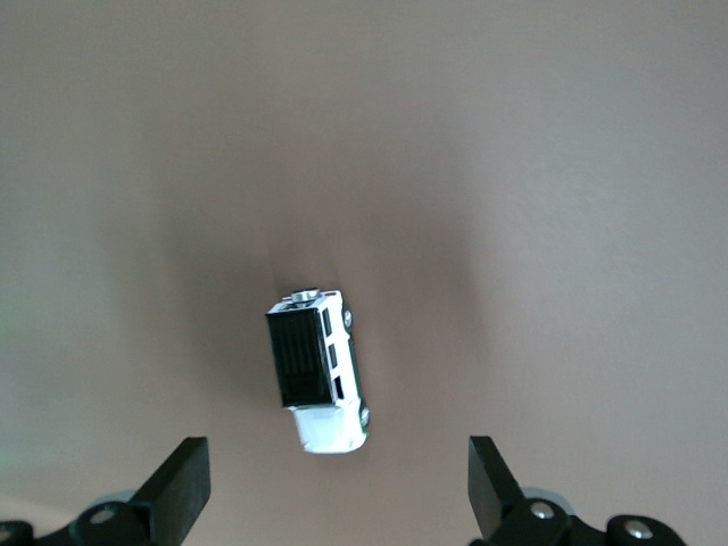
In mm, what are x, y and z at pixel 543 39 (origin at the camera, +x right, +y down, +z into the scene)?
(117, -159, 291)

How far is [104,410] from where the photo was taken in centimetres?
42.9

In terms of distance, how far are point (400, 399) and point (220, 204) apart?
0.717 feet

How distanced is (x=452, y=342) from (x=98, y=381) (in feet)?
1.124

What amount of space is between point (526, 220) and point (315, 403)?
0.197 meters

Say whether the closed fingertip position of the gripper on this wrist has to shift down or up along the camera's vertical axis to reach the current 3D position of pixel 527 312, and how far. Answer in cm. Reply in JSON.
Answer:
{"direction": "up", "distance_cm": 3.8}

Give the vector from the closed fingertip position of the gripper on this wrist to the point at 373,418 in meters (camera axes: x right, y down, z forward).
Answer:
(0.015, 0.052, 0.194)

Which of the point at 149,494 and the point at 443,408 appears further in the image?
the point at 443,408

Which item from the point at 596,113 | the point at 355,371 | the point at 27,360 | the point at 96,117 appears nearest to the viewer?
the point at 596,113

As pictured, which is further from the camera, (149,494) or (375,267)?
(375,267)

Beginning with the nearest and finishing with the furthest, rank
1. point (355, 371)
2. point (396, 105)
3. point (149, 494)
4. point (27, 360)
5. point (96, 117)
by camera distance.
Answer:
1. point (149, 494)
2. point (396, 105)
3. point (355, 371)
4. point (96, 117)
5. point (27, 360)

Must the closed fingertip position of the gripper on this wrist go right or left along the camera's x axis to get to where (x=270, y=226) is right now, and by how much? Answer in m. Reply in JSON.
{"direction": "left", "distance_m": 0.069}

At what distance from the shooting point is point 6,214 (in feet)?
1.408

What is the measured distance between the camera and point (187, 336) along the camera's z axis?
1.288 ft

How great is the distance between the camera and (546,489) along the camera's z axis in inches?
12.93

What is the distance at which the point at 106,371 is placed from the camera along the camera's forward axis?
422 mm

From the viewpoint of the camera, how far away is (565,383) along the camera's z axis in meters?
0.316

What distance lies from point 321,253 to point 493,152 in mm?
148

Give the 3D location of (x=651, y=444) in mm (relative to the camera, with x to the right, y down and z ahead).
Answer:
(199, 116, 306)

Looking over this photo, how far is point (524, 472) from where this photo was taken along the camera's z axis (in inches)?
13.04

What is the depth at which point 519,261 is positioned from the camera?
31.4 centimetres

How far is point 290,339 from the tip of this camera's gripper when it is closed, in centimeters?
15.6

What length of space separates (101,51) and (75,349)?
27.6 cm

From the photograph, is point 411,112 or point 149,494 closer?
point 149,494

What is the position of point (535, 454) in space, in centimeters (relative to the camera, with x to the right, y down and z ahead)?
(12.5, 13.2, 32.7)

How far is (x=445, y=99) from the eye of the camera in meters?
0.312

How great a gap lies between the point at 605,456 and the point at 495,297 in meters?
0.139
